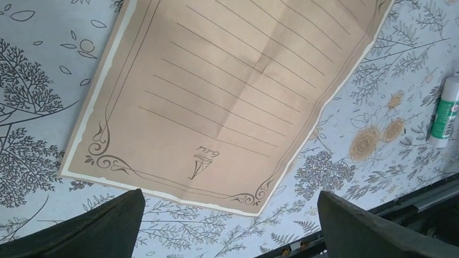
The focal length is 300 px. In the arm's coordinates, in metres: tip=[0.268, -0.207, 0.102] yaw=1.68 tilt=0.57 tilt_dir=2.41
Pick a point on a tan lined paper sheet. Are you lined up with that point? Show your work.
Tan lined paper sheet: pixel (229, 62)
Going straight down, the gripper lands at: (177, 129)
Error right in the picture ≈ 0.042 m
Error up in the picture ≈ 0.046 m
Picture right, in the arm's axes = (cos(yaw), sin(yaw)) = (cos(1.68), sin(1.68)) = (-0.109, 0.994)
Picture up, in the arm's axes = (-sin(yaw), cos(yaw)) = (-0.994, -0.109)
Move = error right × picture right + error up × picture up = 0.042 × (-0.109, 0.994) + 0.046 × (-0.994, -0.109) = (-0.050, 0.037) m
Target = tip + move = (0.268, -0.207) + (-0.050, 0.037) = (0.218, -0.170) m
Length of the move = √((-0.050)² + 0.037²) = 0.062 m
Lined up (within 0.02 m)? 0.062 ≥ 0.02, so no
